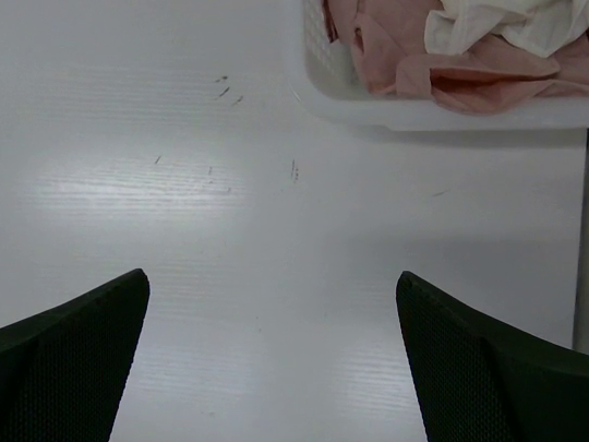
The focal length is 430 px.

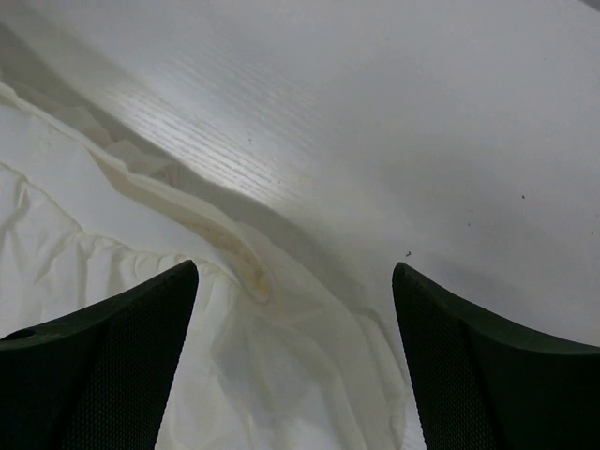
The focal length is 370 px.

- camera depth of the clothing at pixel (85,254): 18 centimeters
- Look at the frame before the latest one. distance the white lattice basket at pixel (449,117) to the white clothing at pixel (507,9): 8 centimeters
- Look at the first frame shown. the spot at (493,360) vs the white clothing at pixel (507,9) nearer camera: The spot at (493,360)
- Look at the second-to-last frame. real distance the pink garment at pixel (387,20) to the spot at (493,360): 25 centimeters
